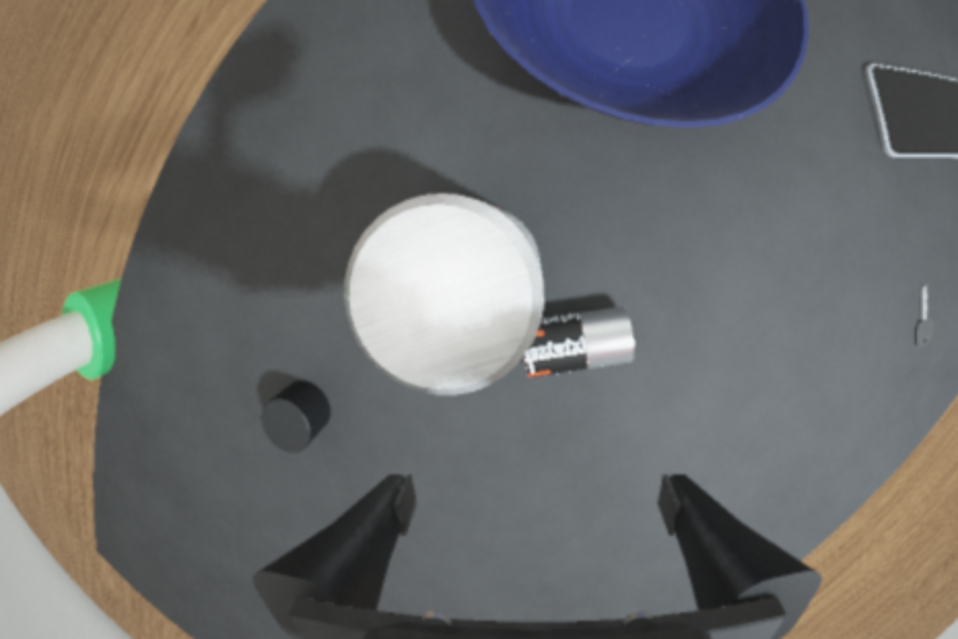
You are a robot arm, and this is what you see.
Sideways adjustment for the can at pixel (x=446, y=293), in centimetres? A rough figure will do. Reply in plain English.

For the fingers to line up with the can at pixel (x=446, y=293), the hand should shift 3 cm to the left.

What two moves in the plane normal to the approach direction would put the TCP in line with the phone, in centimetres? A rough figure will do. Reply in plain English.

To aim the arm at the phone, jog it 29 cm to the right and 19 cm up.

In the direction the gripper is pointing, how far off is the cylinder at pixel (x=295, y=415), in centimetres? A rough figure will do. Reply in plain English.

Only counting the approach direction, the cylinder at pixel (x=295, y=415) is forward of the fingertip plane by 12 cm.

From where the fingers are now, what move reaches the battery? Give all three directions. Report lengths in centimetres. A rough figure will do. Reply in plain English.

To touch the battery, the robot must shift its gripper 2 cm to the right, 1 cm up and 12 cm forward.

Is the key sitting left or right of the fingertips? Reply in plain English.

To grasp the key, the jaws have to slide right.

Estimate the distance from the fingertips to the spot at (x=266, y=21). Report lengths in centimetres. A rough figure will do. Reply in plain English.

The distance separating the spot at (x=266, y=21) from the fingertips is 34 cm.

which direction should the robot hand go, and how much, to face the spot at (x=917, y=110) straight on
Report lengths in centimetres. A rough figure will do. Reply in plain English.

Lining up the fingers on the spot at (x=917, y=110) means moving them 30 cm to the right and 20 cm up.

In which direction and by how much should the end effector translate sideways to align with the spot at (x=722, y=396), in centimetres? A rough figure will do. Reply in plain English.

Seen from the wrist camera, the spot at (x=722, y=396) is offset from the fingertips by 13 cm to the right.

